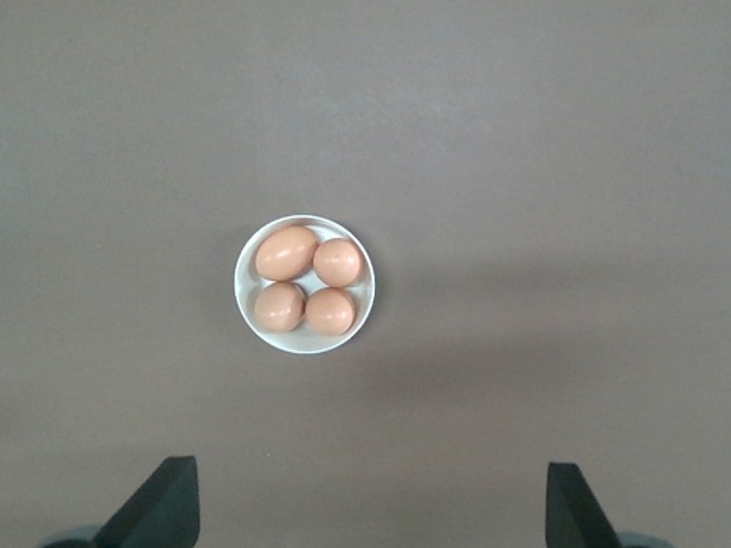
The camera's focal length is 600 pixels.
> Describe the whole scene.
A white bowl holding four brown eggs sits on a plain grey-brown surface, seen from above. Two dark gripper fingers show at the bottom corners, and the rest of the surface is empty apart from soft shadows.
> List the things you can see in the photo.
A white bowl, four brown eggs, two dark gripper fingers, a grey-brown surface
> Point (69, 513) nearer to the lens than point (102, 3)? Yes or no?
no
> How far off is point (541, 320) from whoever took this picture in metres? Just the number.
0.546
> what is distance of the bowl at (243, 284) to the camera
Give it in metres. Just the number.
0.529
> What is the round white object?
It is a small, shallow bowl.
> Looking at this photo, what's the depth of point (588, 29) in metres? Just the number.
0.500
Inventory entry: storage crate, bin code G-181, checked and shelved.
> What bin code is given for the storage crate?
The bin code for the storage crate is G-181.
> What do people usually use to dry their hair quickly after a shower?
A hair dryer
